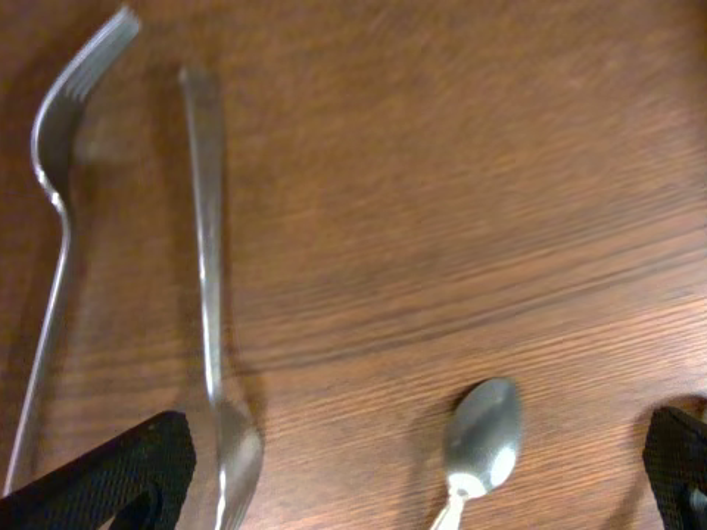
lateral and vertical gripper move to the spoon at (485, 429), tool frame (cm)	right by 2, down by 7
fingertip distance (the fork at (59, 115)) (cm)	18
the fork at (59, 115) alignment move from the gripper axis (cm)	left by 13, up by 5
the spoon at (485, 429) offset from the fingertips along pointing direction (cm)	7
